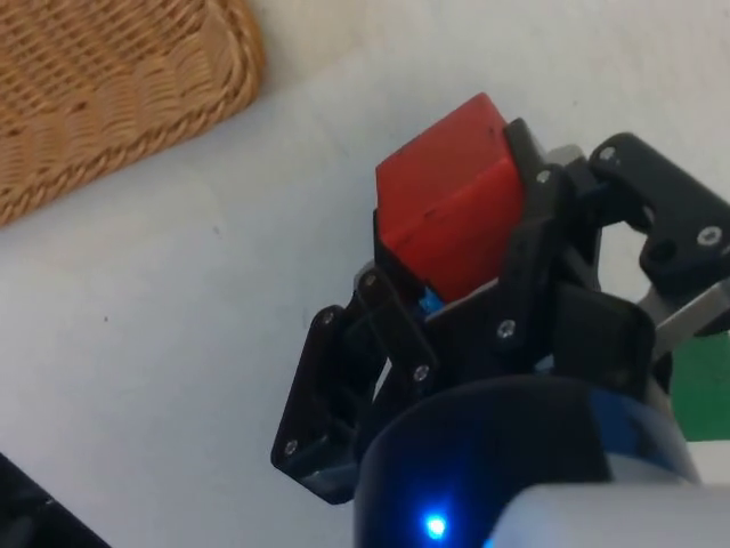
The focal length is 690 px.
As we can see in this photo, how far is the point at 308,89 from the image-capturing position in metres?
0.374

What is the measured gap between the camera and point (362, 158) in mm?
394

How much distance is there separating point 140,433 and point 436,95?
13.67 inches

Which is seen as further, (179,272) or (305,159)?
(179,272)

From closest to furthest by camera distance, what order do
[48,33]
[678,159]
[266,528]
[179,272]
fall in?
[48,33]
[678,159]
[179,272]
[266,528]

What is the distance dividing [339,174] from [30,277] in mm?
223

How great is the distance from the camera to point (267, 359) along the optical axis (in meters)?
0.487

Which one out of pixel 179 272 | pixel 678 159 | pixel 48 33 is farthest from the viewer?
pixel 179 272

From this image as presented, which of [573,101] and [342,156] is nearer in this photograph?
[573,101]

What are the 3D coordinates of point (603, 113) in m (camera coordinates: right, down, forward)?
(0.125, -0.091, 0.369)

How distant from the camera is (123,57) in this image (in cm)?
36.0

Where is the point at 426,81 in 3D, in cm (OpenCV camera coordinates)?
(3.1, -10.8, 36.7)

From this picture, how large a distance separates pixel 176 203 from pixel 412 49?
168mm

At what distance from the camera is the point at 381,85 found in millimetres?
370

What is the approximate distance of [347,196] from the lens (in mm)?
409

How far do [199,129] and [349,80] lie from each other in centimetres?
8.9

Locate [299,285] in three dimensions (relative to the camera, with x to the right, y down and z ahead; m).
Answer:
(-0.044, 0.000, 0.449)

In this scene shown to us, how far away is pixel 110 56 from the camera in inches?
14.15

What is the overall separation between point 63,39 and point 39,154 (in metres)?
0.060

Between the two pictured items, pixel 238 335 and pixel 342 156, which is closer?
pixel 342 156

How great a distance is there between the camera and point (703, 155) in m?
0.378

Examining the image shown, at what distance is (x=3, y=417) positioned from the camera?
542 mm

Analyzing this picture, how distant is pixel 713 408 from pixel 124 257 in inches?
14.54
